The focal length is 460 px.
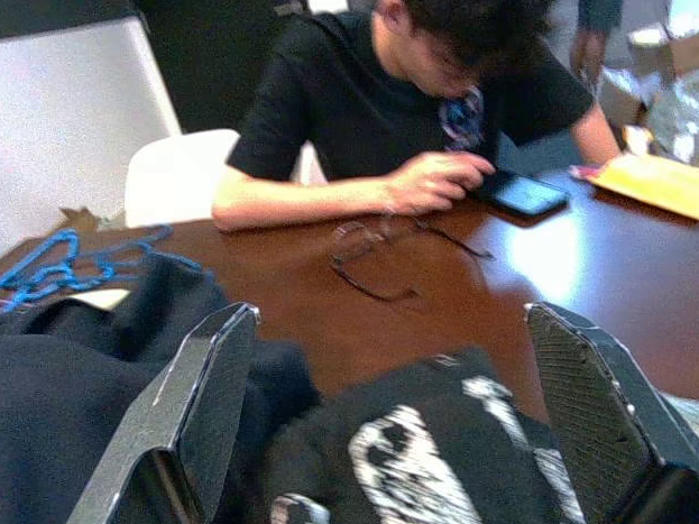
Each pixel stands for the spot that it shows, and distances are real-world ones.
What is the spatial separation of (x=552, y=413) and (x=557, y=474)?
0.131 m

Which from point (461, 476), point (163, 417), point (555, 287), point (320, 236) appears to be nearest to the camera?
point (163, 417)

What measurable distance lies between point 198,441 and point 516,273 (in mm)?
443

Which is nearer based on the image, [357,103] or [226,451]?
[226,451]

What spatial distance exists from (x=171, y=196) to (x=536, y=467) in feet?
2.730

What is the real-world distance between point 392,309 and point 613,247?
0.240m

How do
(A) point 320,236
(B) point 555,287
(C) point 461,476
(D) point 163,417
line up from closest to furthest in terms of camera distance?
(D) point 163,417
(C) point 461,476
(B) point 555,287
(A) point 320,236

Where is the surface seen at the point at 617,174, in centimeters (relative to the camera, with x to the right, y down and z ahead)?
(34.2, -11.2, 58.1)

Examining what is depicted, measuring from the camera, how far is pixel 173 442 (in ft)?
0.221

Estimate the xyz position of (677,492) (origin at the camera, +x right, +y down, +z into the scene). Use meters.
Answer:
(0.045, 0.032, 0.063)

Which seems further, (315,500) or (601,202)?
(601,202)

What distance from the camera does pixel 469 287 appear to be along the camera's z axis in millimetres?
467

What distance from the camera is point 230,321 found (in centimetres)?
9.8

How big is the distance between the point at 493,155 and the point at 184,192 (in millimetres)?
569

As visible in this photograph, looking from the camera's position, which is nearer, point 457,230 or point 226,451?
point 226,451

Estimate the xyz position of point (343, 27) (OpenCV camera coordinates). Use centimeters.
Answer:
(-0.8, -33.9, 66.3)

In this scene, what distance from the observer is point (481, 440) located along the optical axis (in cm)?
20.2

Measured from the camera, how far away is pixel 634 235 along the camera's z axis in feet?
1.596

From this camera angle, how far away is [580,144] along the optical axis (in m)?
0.756

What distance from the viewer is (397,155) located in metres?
0.746

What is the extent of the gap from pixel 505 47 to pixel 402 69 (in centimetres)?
18.4

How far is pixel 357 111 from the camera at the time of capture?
0.708m

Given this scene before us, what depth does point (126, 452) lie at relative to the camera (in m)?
0.066
